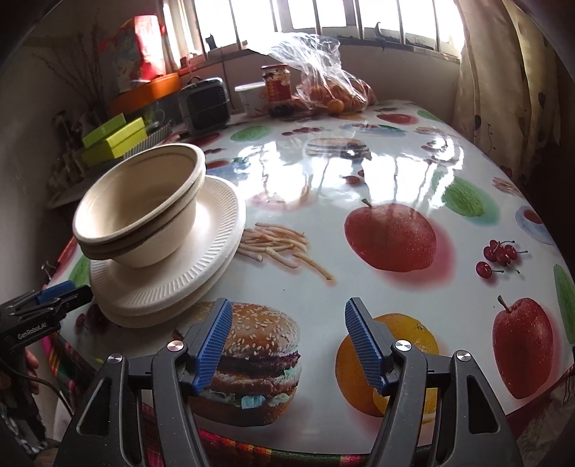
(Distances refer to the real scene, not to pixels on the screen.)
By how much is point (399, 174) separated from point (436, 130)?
0.231 m

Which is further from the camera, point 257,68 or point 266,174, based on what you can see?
point 257,68

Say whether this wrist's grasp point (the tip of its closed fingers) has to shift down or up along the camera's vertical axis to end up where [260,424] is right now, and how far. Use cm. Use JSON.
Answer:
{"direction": "down", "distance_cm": 6.1}

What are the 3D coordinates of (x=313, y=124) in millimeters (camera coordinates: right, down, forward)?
(52, -236, 390)

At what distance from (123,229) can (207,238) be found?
79 mm

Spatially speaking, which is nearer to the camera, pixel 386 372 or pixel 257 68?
pixel 386 372

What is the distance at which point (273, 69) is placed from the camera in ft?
1.243

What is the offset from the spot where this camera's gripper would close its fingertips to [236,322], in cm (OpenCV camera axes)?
(-3.5, 1.5, 0.9)

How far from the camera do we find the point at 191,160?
171 millimetres

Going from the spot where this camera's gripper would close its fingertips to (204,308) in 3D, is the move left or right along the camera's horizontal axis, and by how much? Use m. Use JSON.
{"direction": "left", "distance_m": 0.061}

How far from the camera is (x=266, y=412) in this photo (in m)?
0.095

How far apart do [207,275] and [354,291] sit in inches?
3.95

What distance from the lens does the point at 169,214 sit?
4.93 inches

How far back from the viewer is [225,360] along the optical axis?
11.9cm

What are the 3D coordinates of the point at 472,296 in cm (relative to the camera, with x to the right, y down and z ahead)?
(13.7, 3.8, 11.7)

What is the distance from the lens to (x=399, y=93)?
21.16 inches

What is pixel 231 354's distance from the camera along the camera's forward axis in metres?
0.122

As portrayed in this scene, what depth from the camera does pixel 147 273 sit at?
0.161 metres

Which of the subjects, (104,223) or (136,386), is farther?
(104,223)

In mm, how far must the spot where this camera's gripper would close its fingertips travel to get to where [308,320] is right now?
17

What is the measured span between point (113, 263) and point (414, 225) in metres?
0.284

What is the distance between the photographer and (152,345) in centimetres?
12.9

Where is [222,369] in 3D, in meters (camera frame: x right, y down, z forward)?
(-0.039, 0.076, 0.115)

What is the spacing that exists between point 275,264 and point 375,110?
505mm

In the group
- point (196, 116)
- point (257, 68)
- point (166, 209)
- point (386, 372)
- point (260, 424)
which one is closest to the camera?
point (386, 372)

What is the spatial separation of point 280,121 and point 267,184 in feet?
0.903

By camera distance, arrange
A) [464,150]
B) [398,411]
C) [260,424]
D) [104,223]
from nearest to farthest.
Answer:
[398,411]
[260,424]
[104,223]
[464,150]
